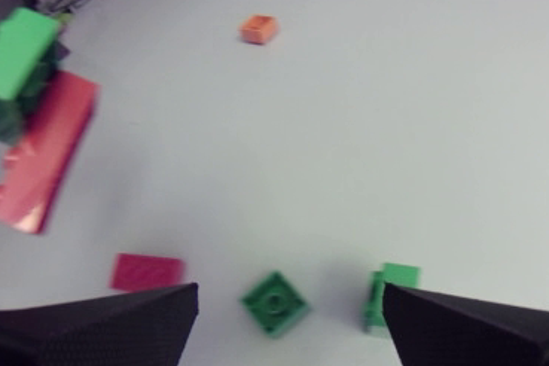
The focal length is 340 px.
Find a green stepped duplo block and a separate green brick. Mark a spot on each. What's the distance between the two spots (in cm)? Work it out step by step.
Green stepped duplo block: pixel (399, 274), depth ≈ 15.9 cm
Separate green brick: pixel (273, 302), depth ≈ 21.0 cm
Difference across the image ≈ 7.1 cm
Depth difference = 21.0 - 15.9 = 5.1 cm
Straight-line distance = √(difference across the image² + depth difference²) = √(7.1² + 5.1²) = 8.7 cm
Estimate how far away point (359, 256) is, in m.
0.23
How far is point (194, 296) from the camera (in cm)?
11.2
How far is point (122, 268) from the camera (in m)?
0.25
